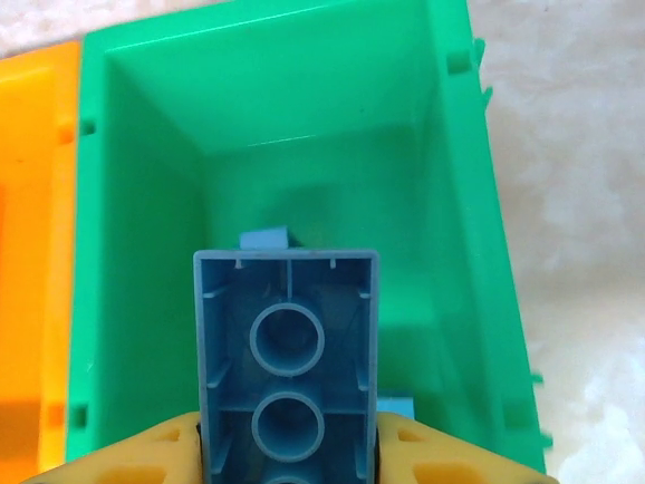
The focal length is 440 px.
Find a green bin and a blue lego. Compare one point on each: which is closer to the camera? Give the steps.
Green bin: at (155, 223), depth ≈ 16.3 cm
Blue lego: at (288, 369), depth ≈ 7.7 cm
Depths: 7.7 < 16.3
Closer: blue lego
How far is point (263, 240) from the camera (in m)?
0.166
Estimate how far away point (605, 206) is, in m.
0.172
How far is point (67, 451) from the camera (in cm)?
12.2
